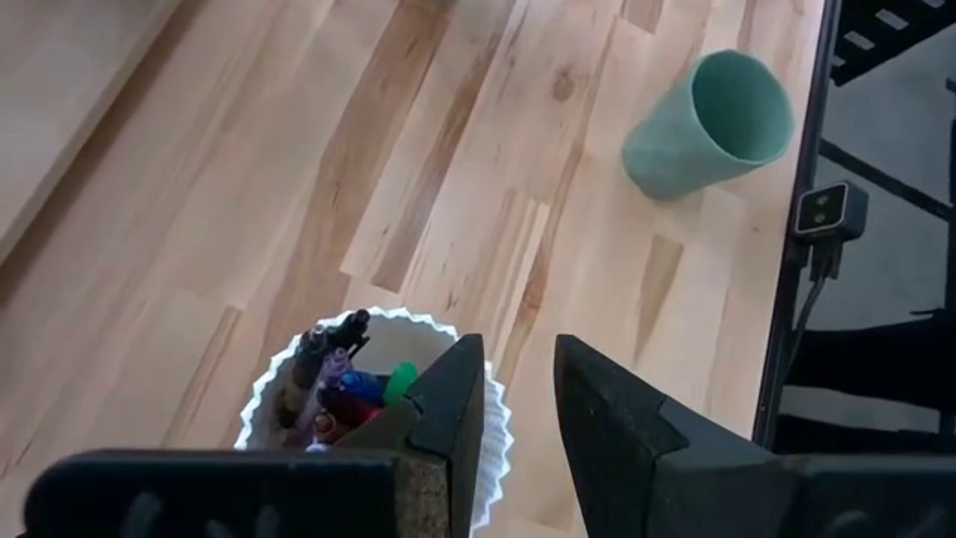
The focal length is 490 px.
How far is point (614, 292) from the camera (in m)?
0.393
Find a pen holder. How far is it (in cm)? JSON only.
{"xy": [413, 338], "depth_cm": 22.6}
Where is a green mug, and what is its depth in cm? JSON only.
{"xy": [698, 148], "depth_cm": 33.7}
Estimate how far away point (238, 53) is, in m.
0.347
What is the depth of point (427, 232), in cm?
36.0
